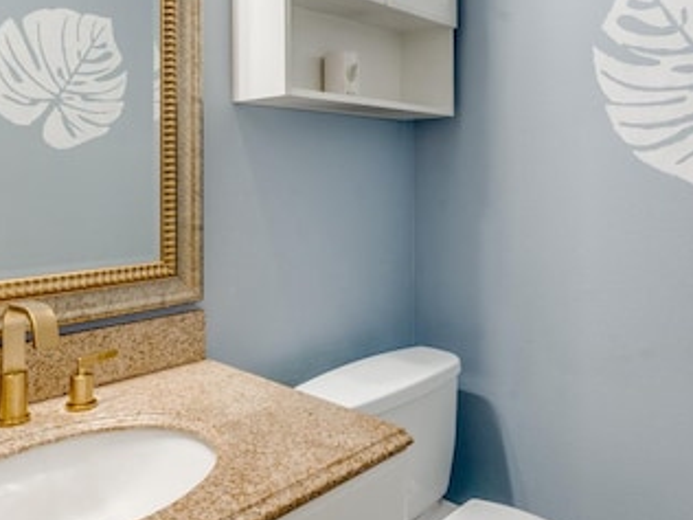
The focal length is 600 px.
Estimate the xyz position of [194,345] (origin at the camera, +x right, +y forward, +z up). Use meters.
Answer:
(-0.31, 1.27, -0.17)

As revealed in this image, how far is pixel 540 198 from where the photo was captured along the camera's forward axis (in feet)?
4.92

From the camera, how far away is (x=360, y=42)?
1534 mm

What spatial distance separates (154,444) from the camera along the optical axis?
992mm

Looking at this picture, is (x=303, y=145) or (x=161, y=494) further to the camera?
(x=303, y=145)

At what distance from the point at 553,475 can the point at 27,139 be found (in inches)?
55.4

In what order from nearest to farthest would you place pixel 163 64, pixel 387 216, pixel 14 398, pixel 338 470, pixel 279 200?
pixel 338 470, pixel 14 398, pixel 163 64, pixel 279 200, pixel 387 216

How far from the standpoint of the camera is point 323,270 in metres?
1.53

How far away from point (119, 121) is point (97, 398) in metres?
0.49

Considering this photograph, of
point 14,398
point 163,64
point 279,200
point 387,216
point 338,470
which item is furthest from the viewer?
point 387,216

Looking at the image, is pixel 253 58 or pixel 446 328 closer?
pixel 253 58

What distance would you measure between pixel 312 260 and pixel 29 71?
2.42 feet

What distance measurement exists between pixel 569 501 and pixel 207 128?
49.5 inches

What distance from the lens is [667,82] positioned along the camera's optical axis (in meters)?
1.26

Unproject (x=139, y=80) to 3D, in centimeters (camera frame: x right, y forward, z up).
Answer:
(-40, 114, 35)

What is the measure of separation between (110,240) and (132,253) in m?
0.05

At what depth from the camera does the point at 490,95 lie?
1558 millimetres

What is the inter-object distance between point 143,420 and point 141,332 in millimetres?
238

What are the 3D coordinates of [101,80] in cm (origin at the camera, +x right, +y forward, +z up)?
(-45, 110, 33)

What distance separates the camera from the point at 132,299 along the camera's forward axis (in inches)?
46.2

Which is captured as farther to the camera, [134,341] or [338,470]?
[134,341]

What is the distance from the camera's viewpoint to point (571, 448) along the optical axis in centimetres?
153

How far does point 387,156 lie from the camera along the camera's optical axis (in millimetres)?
1673
